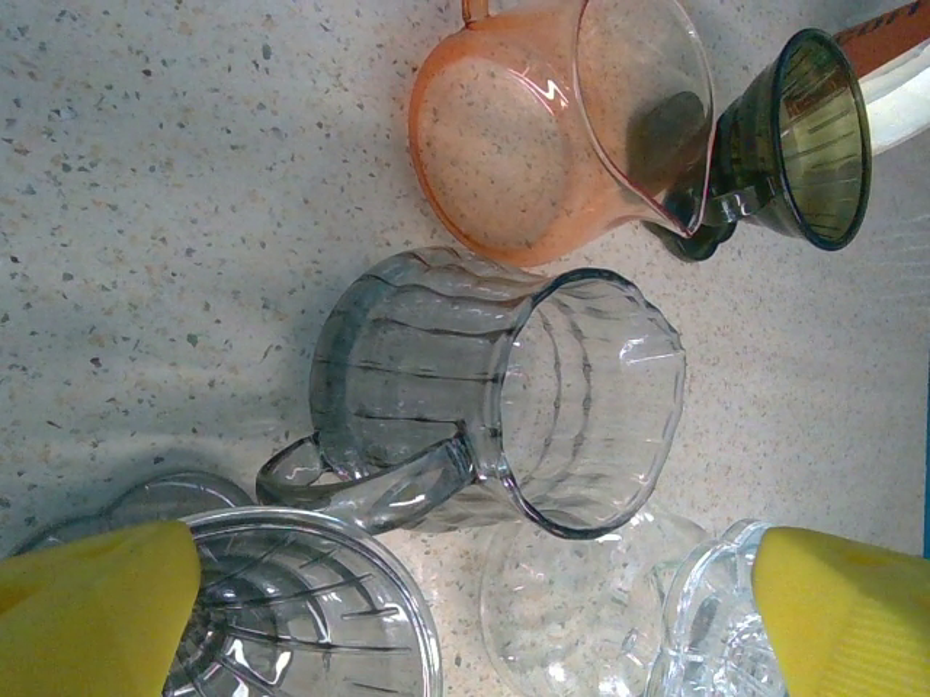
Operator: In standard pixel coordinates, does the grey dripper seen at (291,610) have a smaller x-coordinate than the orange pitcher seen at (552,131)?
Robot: yes
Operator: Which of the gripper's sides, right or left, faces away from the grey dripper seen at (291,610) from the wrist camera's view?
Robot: right
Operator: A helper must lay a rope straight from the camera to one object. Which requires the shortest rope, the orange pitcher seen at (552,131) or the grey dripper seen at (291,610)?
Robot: the grey dripper
